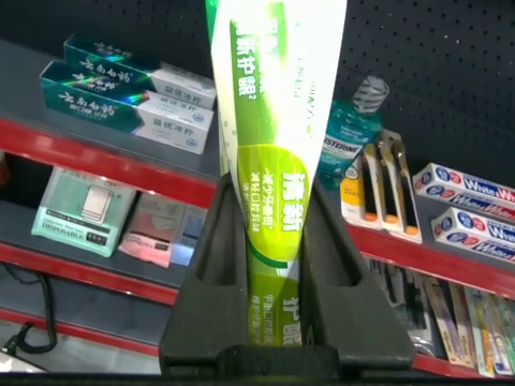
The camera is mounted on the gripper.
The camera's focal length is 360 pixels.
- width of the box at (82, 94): 59 millimetres
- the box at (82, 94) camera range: 444 millimetres
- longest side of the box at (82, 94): 212 millimetres
